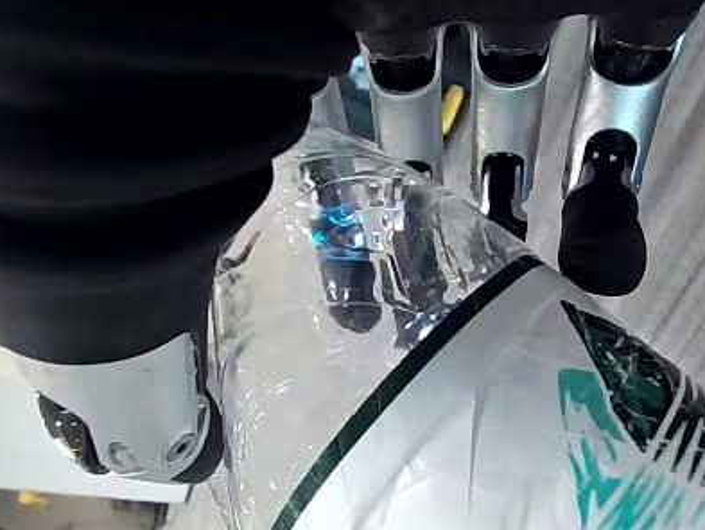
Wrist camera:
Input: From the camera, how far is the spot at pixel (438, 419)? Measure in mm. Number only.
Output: 77
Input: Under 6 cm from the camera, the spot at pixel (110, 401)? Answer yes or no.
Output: no
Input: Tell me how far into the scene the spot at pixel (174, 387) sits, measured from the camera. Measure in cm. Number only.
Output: 8.5
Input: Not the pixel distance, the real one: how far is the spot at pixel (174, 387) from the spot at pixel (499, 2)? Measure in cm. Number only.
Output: 7.3
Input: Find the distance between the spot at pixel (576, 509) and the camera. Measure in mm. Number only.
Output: 68
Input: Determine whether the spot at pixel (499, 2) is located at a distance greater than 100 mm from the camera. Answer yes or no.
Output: no
